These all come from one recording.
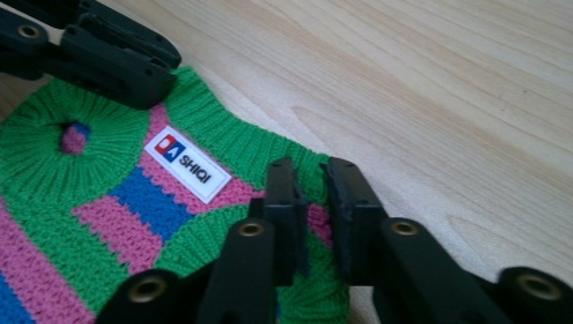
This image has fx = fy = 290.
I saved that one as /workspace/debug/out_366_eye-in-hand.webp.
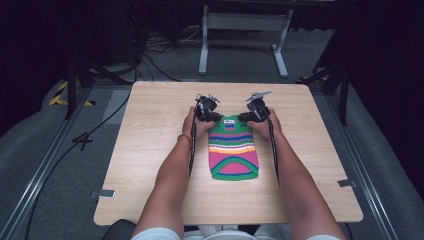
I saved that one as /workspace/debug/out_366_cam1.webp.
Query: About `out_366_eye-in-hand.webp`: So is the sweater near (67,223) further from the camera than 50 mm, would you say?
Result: Yes.
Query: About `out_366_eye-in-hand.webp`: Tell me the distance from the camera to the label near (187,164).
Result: 100 mm.
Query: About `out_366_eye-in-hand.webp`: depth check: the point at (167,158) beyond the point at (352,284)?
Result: Yes.
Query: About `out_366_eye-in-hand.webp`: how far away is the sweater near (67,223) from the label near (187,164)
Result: 42 mm.
